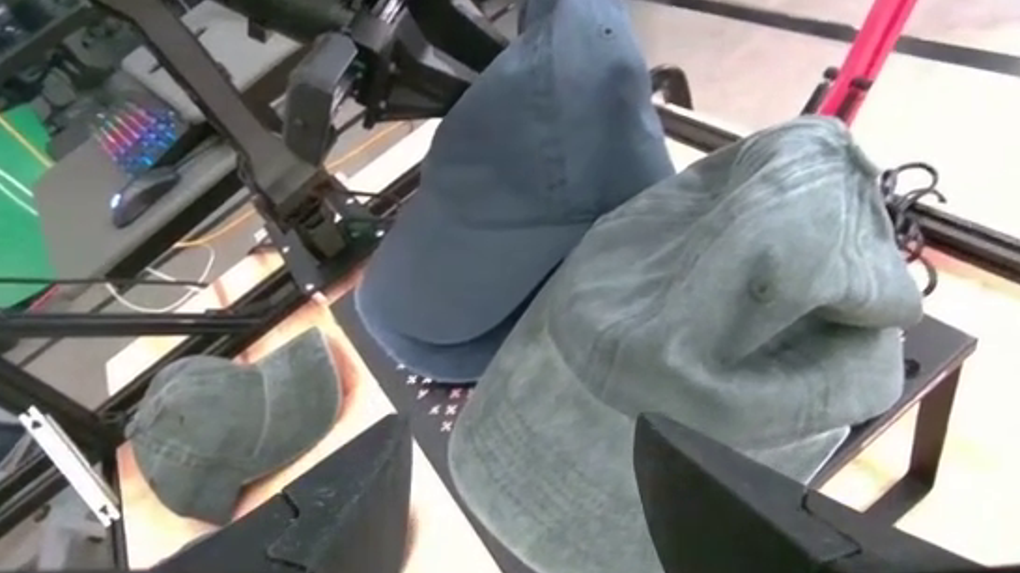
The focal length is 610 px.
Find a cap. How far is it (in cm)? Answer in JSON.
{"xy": [722, 310], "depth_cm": 20.9}
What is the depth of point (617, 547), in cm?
22.9
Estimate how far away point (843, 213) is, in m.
0.200
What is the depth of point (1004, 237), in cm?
43.0
